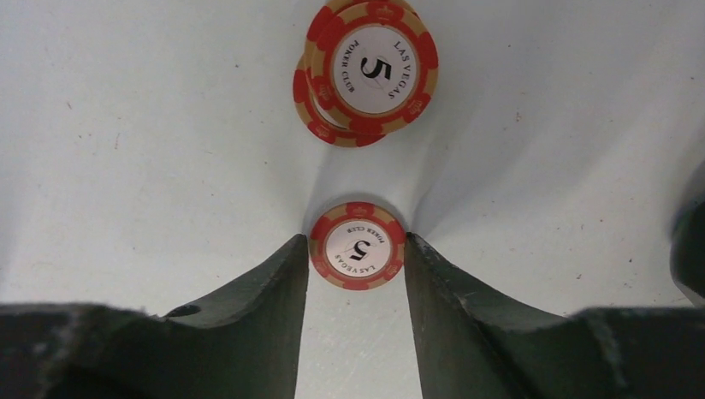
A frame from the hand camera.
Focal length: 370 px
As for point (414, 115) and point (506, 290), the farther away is point (506, 290).
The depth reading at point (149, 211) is 149 millimeters.
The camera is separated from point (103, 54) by 127 millimeters.
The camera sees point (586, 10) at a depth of 118 millimeters.
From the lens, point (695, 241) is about 126 millimeters away.
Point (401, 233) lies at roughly 146 millimeters from the camera.
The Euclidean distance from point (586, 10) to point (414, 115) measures 66 millimeters.
